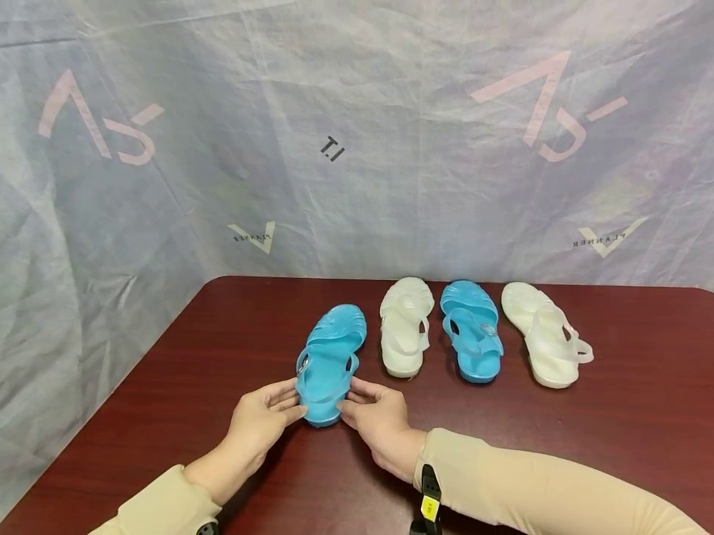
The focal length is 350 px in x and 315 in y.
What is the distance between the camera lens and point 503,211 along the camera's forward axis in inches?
21.38

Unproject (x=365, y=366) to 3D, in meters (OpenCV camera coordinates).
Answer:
(0.013, 0.174, 0.559)

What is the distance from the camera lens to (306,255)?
2.304 ft

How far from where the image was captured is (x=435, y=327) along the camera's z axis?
0.591 m

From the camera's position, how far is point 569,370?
46.6 centimetres

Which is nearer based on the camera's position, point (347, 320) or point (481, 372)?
point (481, 372)

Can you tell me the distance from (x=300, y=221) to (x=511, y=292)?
0.400m

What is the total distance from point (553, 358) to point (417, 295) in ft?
0.773

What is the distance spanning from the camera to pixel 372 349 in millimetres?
575

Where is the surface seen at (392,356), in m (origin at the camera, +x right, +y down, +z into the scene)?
(0.053, 0.147, 0.517)

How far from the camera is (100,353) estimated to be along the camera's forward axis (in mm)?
523

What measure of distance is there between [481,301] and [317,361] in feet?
0.969

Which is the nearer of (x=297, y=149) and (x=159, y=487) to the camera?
(x=159, y=487)

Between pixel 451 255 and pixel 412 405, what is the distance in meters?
0.298

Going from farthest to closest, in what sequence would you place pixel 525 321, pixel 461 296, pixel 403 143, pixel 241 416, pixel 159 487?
1. pixel 461 296
2. pixel 525 321
3. pixel 403 143
4. pixel 241 416
5. pixel 159 487

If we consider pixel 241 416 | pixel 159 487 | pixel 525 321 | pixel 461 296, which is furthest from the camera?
pixel 461 296

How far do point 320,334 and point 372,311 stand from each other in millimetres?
110

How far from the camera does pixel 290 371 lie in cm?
55.8

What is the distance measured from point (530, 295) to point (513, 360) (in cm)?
15.0

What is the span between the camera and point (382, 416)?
0.390 meters

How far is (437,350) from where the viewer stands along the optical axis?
1.795 feet

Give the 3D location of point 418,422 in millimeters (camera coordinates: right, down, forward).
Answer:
(81, 227, 457)

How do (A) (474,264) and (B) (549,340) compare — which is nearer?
(B) (549,340)
